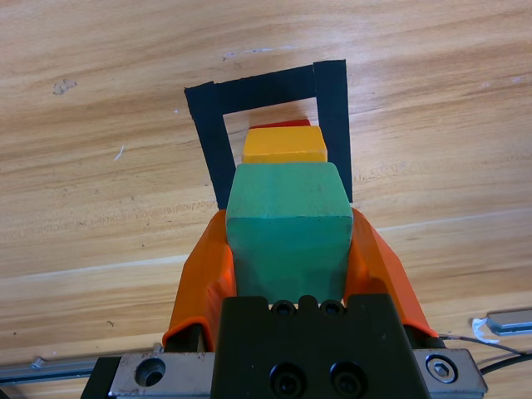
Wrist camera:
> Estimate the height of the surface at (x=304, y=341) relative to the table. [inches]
About 6.7 inches.
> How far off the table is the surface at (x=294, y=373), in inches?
About 7.0 inches.
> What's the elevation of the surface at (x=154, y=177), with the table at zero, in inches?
About 0.0 inches.
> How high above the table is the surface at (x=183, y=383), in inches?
About 6.9 inches.
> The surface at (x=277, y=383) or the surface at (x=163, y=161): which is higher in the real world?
The surface at (x=277, y=383).
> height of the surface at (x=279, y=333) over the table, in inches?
About 6.6 inches.
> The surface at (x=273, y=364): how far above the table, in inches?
About 6.9 inches.
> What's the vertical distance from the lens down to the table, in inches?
About 8.5 inches.
